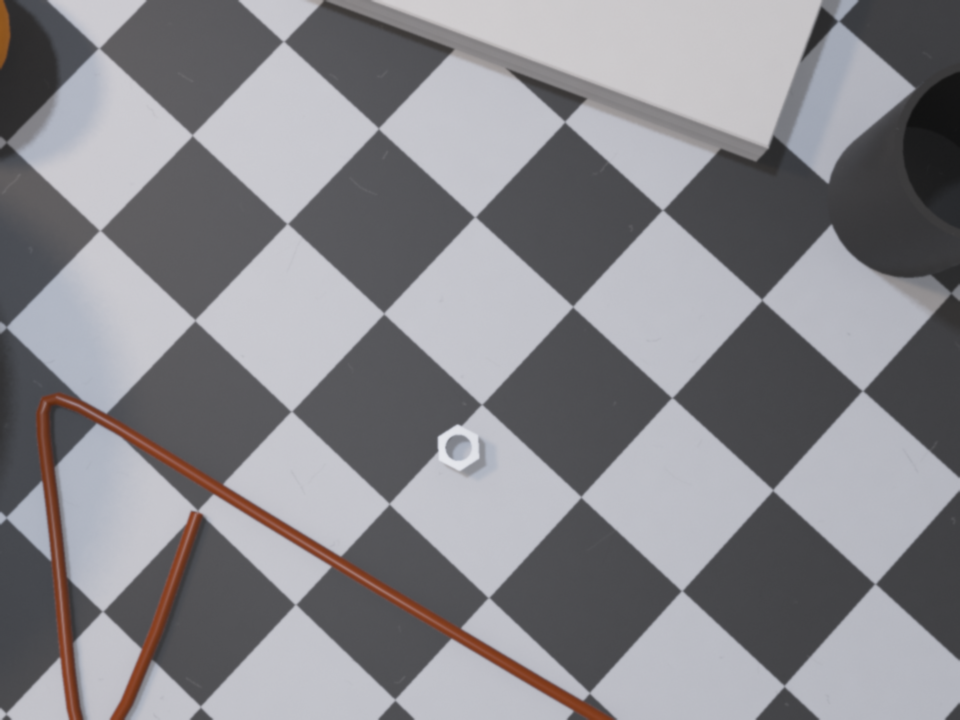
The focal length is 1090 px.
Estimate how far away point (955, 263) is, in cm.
42.1
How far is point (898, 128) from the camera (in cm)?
38.2
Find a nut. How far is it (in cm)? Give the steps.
Position in the image: (444, 441)
Opposite edges: (439, 459), (477, 435)
Size in the image = √((477 - 439)² + (459 - 435)²) = 45 px
True size ≈ 1.8 cm
Depth = focal length × true size / size in the image = 1090 × 1.8 / 45 = 43.6 cm
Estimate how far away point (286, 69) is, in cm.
46.2
